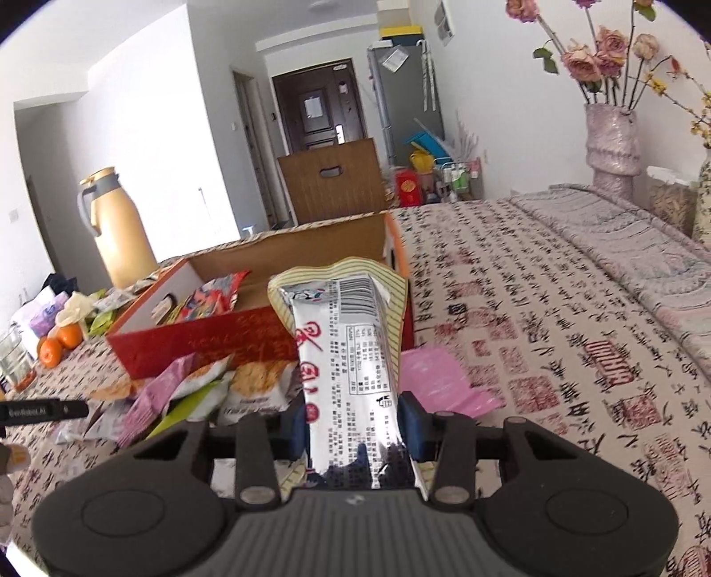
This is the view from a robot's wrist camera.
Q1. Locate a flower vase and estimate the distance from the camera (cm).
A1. column 613, row 142, 43 cm

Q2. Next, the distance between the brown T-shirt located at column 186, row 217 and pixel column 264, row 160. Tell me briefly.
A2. I can't tell, because I don't see any brown T-shirt.

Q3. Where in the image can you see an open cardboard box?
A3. column 200, row 342

